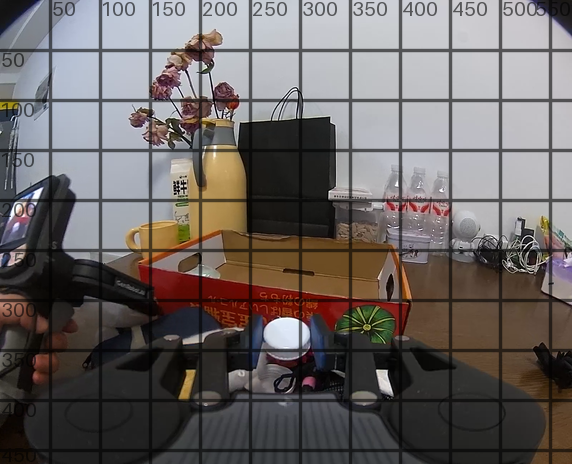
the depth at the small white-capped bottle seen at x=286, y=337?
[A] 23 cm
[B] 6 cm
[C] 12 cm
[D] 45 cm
C
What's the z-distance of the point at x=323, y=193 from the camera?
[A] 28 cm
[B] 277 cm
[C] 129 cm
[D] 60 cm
D
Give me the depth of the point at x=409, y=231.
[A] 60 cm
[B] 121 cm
A
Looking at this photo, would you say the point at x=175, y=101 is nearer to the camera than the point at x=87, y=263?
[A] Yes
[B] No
B
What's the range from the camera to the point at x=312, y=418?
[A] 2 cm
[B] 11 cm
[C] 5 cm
C
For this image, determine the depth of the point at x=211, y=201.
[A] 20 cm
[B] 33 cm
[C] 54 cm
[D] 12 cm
C
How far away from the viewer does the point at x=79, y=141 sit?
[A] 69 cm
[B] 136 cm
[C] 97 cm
C
